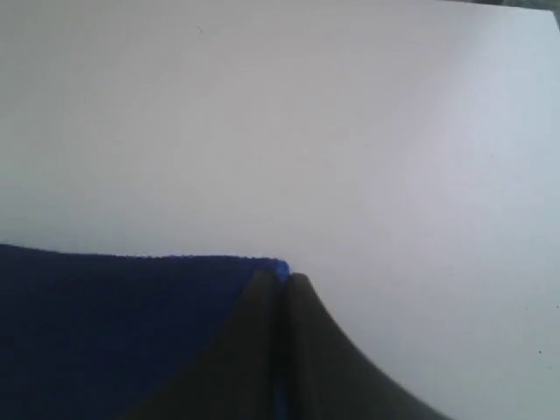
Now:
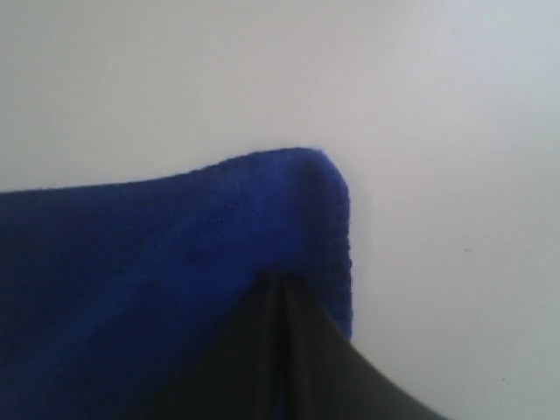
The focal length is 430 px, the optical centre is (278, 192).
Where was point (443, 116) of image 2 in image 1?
[430, 154]
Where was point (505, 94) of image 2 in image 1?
[455, 148]
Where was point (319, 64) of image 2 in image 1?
[382, 133]
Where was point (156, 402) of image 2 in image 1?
on the gripper
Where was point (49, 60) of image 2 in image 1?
[285, 127]
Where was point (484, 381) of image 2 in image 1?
[444, 241]
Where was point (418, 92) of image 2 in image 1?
[420, 145]
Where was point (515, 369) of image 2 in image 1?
[456, 238]
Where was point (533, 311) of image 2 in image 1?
[463, 221]
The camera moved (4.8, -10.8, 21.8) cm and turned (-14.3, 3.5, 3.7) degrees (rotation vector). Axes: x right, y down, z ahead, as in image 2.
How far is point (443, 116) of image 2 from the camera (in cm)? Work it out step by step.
Match in image 1: (430, 154)
Lens distortion: small
Corrected for the turn = (430, 154) rotated by (14.3, -3.5, -3.7) degrees = (402, 33)
Parallax in y = 33 - 116 = -83 px
Pixels from centre = 33 - 192 = -159 px
Depth = (focal length · move down - pixels from centre · move ahead) / parallax = (430 · (-10.8) - (-159) · 21.8) / (-83) = (-4644 - (-3466.2)) / (-83) = -1177.8 / (-83) = 14.2 cm
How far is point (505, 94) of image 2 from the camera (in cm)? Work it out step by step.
Match in image 1: (455, 148)
Lens distortion: small
Corrected for the turn = (455, 148) rotated by (14.3, -3.5, -3.7) degrees = (428, 25)
Parallax in x = 428 - 505 = -77 px
Pixels from centre = 428 - 278 = 150 px
Depth = (focal length · move right - pixels from centre · move ahead) / parallax = (430 · 4.8 - 150 · 21.8) / (-77) = (2064 - 3270) / (-77) = -1206 / (-77) = 15.7 cm
